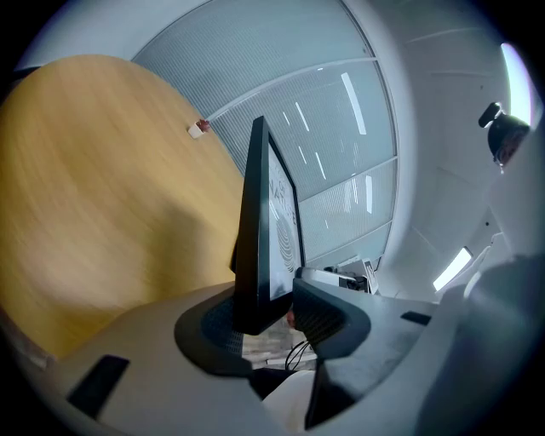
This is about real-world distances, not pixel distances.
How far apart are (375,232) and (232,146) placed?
94.49 inches

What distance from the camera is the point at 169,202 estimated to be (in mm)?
228

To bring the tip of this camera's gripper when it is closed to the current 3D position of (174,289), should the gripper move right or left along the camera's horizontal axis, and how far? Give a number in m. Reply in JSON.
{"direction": "left", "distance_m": 0.160}

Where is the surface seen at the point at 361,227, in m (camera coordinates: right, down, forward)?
(1.373, 0.145, 1.713)

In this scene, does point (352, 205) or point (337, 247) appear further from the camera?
point (337, 247)

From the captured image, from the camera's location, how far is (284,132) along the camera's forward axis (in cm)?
97.6

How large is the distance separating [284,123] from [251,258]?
3.903 feet

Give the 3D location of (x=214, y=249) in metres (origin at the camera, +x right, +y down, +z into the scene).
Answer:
(-0.139, 0.076, 0.299)

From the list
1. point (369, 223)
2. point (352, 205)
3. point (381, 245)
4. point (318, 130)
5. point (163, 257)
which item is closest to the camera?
point (163, 257)

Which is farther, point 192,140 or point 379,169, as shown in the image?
point 379,169

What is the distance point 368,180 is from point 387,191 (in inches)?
17.12

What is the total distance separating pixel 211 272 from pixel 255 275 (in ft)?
0.755

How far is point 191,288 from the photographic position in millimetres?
191

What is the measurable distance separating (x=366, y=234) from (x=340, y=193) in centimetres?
104.7

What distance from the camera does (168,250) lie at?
18.4 cm

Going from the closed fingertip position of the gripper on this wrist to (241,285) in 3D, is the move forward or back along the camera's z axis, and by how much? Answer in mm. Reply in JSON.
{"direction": "back", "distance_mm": 34}

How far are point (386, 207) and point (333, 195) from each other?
1.006 metres

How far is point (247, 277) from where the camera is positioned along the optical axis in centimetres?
7.7

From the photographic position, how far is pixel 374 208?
1521 mm

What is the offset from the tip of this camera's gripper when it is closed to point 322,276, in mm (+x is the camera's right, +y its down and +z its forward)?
(56, 18, 35)

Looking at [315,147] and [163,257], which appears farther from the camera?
[315,147]

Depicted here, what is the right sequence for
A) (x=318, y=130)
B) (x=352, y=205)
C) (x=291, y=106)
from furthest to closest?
(x=352, y=205), (x=318, y=130), (x=291, y=106)

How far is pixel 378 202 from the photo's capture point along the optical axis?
1.466m

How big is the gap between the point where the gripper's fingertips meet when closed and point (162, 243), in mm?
204

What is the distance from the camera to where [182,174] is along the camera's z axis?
0.297m

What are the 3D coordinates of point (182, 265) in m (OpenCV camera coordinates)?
(-0.159, 0.085, 0.199)

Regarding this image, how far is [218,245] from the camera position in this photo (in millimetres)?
320
